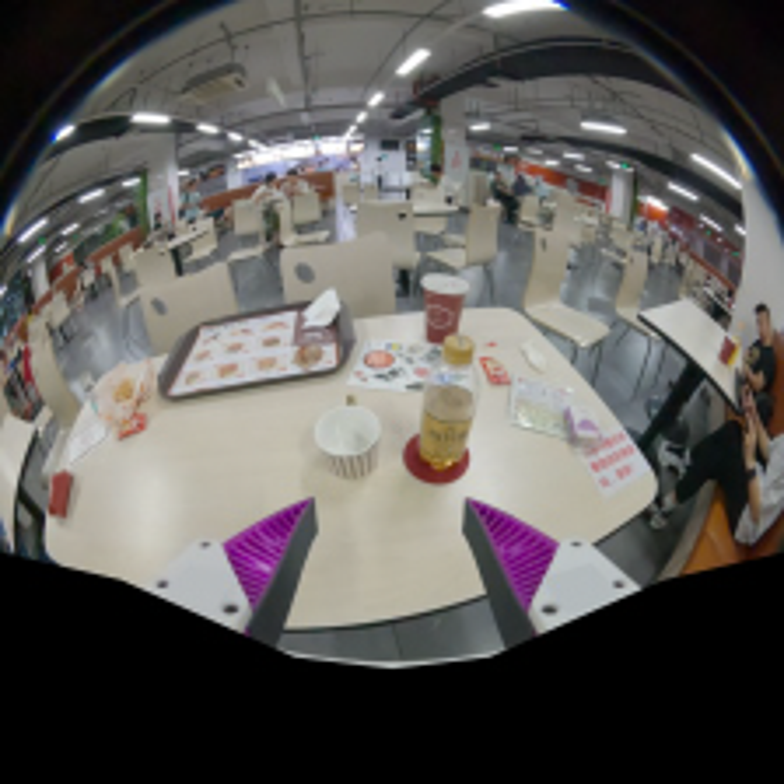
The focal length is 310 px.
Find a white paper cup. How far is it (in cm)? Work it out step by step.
Location: (348, 435)
Edge pixels: (348, 407), (348, 477)
Apparent size = 477 − 407 = 70 px
Actual size ≈ 9.0 cm
Distance from the camera = focal length × actual size / apparent size = 310 × 9.0 / 70 = 39.9 cm
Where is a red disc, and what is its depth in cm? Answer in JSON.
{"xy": [414, 463], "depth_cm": 39.2}
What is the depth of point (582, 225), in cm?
265.9
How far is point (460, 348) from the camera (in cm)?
29.4
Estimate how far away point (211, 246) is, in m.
2.744
